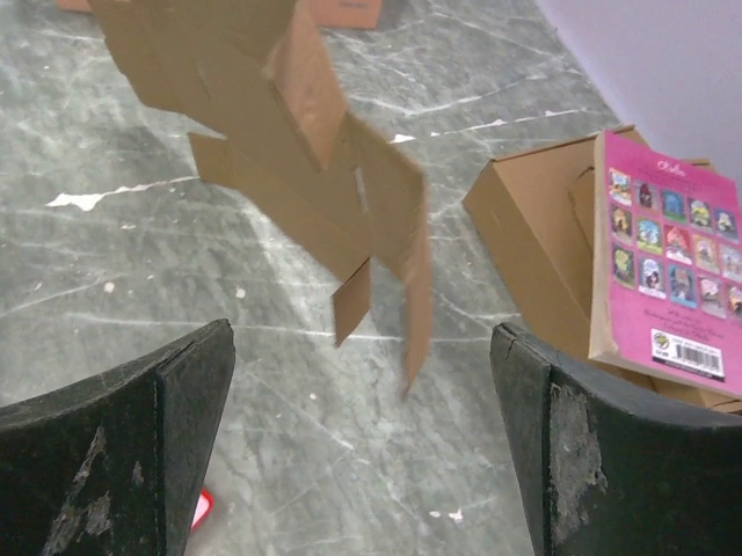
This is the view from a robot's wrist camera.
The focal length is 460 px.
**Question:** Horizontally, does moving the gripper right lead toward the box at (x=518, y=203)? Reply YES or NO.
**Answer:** YES

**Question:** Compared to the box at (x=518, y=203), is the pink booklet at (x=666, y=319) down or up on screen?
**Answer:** down

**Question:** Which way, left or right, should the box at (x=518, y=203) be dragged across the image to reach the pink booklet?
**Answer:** right

